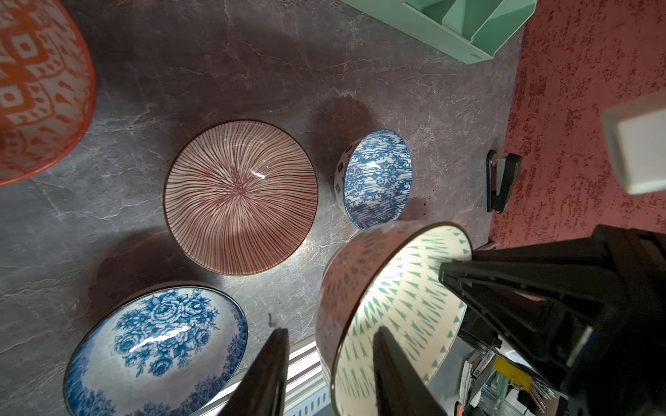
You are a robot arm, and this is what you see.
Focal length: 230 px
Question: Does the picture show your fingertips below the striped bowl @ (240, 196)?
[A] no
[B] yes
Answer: B

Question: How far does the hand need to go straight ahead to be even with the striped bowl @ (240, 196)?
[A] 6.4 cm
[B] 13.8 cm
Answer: B

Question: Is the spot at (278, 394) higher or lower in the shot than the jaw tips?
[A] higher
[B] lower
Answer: B

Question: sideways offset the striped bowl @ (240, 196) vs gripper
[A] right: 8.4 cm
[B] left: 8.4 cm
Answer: B

